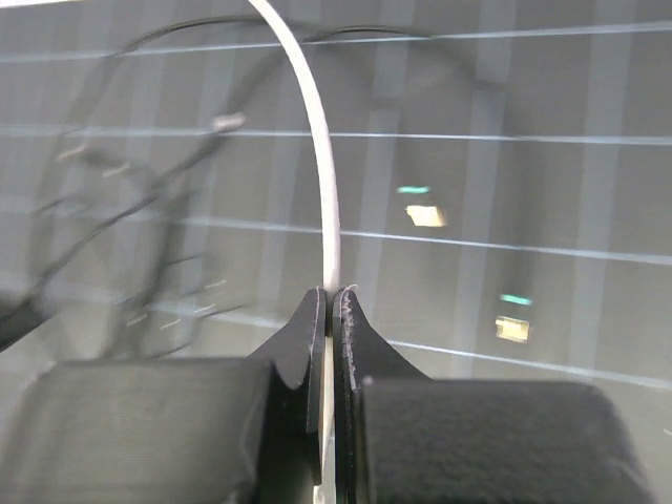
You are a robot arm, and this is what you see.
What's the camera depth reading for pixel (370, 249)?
43.8 centimetres

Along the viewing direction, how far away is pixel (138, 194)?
52.7 centimetres

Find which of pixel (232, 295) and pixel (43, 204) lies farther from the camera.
pixel (43, 204)

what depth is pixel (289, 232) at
46.4 centimetres

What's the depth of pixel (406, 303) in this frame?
42.2 centimetres

